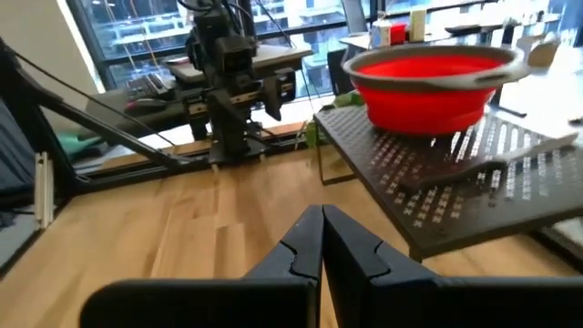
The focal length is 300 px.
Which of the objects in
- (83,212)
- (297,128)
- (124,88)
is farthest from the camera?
(124,88)

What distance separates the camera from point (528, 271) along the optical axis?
0.333 metres

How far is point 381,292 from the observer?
0.052 meters

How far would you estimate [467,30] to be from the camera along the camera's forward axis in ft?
7.352

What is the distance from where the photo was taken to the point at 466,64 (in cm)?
40.1

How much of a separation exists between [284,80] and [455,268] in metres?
0.353

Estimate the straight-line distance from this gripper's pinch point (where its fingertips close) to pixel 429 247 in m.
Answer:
0.140

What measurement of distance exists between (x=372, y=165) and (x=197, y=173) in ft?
1.484

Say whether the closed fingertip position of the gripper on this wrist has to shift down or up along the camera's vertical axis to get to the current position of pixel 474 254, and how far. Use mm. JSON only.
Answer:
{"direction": "down", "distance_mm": 95}

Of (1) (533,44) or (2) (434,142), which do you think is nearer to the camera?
(2) (434,142)

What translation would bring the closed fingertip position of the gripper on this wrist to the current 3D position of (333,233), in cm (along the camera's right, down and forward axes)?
(0.0, 0.1, -2.6)

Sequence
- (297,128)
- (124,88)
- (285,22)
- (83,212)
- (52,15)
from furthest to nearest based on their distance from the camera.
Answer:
(285,22), (52,15), (124,88), (297,128), (83,212)

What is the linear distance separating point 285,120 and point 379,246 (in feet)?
2.580

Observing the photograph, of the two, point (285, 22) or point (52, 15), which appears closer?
point (52, 15)

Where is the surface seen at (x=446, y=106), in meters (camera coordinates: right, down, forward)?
(0.157, -0.061, 0.308)

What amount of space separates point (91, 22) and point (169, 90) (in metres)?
2.851

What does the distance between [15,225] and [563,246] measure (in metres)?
0.882

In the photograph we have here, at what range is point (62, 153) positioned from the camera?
1.988ft

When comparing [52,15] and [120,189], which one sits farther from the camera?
[52,15]

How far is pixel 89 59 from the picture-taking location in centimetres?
297.0

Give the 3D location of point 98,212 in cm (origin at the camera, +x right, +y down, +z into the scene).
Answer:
(-38.3, 9.4, 56.5)

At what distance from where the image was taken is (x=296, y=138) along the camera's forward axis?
708mm

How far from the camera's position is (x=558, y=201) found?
0.759ft

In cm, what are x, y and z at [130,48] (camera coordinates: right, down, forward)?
(-180.3, -125.0, 317.2)

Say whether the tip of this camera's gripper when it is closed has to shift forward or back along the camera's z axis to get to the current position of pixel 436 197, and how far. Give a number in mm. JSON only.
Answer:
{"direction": "forward", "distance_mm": 148}

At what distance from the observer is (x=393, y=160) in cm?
32.4

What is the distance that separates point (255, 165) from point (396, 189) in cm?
41.8
